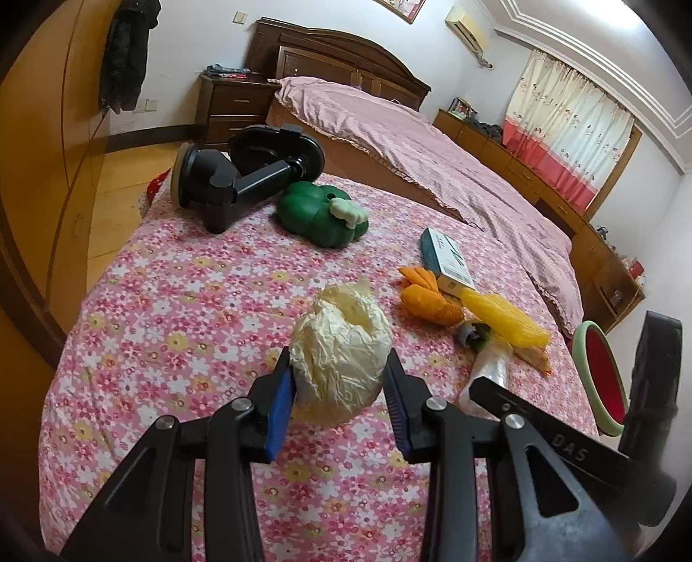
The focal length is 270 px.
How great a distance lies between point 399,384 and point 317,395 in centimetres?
3.2

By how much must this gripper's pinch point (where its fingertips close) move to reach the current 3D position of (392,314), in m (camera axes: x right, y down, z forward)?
(0.041, -0.012, 0.083)

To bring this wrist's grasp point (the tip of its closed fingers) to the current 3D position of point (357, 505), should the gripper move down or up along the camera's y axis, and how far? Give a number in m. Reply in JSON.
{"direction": "down", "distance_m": 0.083}

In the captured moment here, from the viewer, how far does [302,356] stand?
0.101m

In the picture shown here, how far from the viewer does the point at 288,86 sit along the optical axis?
4.161 ft

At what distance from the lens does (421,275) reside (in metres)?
0.235

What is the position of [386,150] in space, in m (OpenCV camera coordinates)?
(0.176, -0.549, 0.968)

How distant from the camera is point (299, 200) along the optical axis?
0.235 m

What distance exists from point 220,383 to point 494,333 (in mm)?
212

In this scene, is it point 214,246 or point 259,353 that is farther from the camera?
point 214,246

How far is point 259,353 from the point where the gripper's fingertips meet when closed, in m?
0.053

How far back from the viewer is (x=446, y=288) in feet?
0.830

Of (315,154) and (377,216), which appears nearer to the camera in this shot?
(315,154)

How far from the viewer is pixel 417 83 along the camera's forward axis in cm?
216.4

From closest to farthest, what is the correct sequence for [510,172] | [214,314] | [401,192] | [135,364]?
[135,364], [214,314], [401,192], [510,172]

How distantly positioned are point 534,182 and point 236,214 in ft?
10.616

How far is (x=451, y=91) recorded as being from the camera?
8.480 ft

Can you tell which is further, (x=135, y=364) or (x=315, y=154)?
(x=315, y=154)

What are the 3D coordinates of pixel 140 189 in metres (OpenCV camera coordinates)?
(-1.004, -0.478, 0.971)

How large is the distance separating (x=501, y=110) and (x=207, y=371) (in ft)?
12.786

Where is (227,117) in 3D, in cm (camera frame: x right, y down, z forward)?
(-68.3, -99.7, 123.4)

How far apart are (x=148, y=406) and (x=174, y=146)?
1879 millimetres

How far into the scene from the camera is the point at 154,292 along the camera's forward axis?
0.471 ft

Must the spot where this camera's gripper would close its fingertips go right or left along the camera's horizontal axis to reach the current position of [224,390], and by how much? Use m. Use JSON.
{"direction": "left", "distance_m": 0.064}

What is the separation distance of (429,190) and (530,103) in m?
2.975

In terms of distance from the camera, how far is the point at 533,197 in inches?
91.28

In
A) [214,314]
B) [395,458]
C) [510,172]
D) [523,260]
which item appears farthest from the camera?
[510,172]
